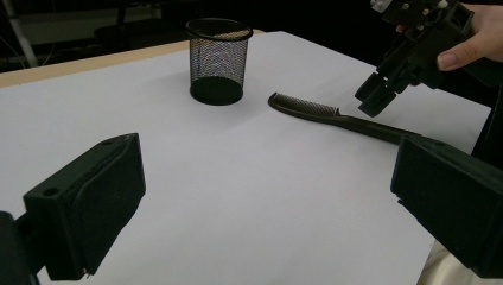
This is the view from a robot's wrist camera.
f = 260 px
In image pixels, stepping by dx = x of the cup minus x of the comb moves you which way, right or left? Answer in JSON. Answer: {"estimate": "left"}
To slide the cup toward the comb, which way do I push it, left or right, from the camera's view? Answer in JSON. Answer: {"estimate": "right"}
